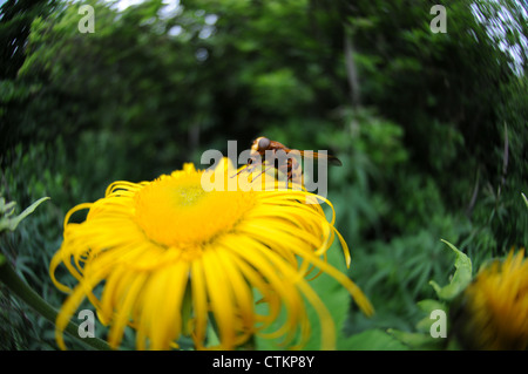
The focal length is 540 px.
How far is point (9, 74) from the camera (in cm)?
12.0
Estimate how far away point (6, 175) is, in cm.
12.1
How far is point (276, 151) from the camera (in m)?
0.136
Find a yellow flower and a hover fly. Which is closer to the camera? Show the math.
Yellow flower: pixel (198, 262), depth ≈ 9.8 cm
Hover fly: pixel (283, 167), depth ≈ 13.5 cm
Comparison: 9.8 < 13.5
Closer: yellow flower
